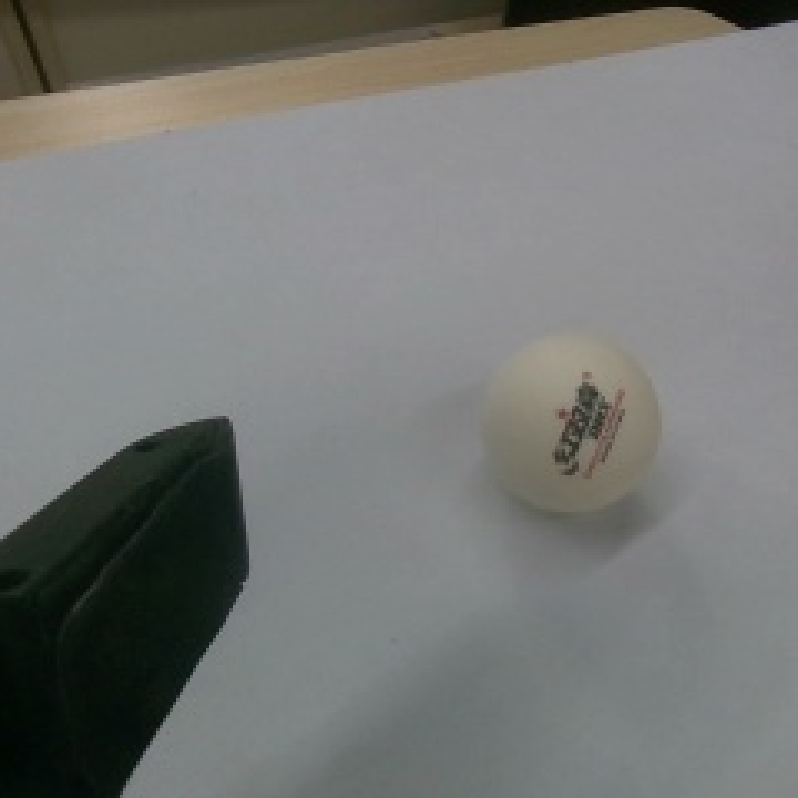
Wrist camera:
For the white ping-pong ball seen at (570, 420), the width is 3.7 centimetres.
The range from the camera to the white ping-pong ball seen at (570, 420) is 14.3 centimetres.
